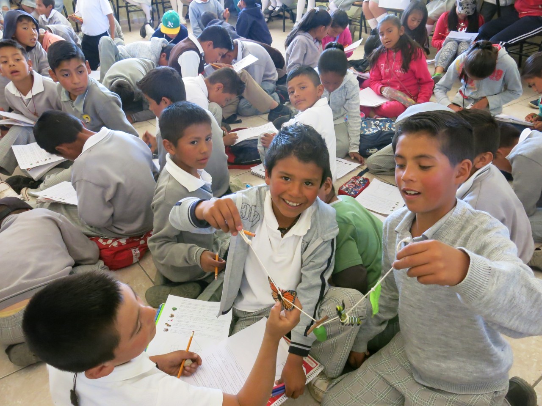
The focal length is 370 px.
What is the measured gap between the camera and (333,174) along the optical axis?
2.34 metres

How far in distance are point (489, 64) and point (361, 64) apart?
1.54m

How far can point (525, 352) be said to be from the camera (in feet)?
4.84

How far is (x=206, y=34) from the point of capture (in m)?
3.15

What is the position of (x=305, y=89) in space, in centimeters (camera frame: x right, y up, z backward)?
(22, 72, -236)

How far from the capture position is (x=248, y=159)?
273 centimetres

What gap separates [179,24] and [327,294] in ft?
12.1

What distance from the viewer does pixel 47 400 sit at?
4.47 ft

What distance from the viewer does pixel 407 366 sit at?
47.3 inches

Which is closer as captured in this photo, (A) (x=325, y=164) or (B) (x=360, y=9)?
(A) (x=325, y=164)

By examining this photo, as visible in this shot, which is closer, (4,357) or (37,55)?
(4,357)

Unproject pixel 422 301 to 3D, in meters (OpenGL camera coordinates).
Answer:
(0.44, -0.29, -1.09)

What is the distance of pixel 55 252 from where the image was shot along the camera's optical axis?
63.8 inches

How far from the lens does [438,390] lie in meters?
1.13

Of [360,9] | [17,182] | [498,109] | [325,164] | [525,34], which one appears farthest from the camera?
[360,9]

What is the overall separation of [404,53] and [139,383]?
3120 mm

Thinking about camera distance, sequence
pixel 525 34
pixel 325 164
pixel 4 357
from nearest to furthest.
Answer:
1. pixel 325 164
2. pixel 4 357
3. pixel 525 34

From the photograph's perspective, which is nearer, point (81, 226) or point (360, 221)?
point (360, 221)

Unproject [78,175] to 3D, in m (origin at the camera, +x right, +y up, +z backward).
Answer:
(-0.90, 0.13, -1.75)

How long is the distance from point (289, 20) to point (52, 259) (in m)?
6.66

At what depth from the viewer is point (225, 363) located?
1.24 m

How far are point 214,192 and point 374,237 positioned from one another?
1.13m

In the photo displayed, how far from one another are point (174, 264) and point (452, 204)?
3.61 feet
